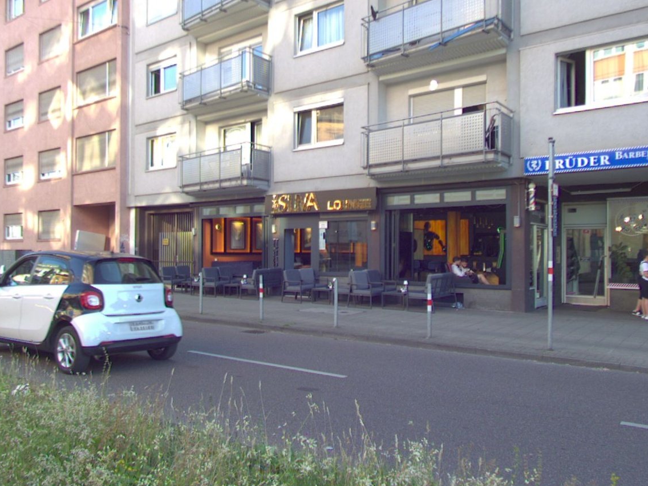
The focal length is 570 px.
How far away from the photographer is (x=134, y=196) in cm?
2207

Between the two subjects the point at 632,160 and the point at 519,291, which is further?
the point at 519,291

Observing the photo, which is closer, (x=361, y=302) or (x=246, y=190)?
(x=361, y=302)

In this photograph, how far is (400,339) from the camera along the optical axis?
10.2m

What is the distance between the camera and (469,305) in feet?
47.5

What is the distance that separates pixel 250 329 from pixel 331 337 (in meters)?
2.13

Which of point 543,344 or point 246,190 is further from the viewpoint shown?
point 246,190

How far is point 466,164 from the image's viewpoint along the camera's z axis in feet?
44.2

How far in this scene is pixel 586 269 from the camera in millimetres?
18569

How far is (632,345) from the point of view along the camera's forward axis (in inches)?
376

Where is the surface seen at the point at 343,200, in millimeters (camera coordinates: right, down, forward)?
(521, -1160, 16138)

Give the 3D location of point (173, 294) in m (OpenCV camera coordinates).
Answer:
(-1.88, 0.63, 6.95)

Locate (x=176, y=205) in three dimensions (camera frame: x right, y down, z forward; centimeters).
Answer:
(-548, -136, 2069)

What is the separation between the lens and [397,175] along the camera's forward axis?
1485 centimetres

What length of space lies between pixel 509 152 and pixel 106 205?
1712cm

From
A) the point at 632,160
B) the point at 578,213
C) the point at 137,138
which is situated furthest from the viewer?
the point at 137,138

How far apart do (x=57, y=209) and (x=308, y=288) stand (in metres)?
15.9

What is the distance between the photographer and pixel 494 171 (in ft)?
45.5

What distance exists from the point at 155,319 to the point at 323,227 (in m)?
10.6

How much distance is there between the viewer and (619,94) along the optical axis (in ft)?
41.7

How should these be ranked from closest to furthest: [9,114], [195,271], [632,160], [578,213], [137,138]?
[632,160] < [578,213] < [195,271] < [137,138] < [9,114]

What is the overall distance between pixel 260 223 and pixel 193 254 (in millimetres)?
3485

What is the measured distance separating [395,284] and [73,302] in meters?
10.1
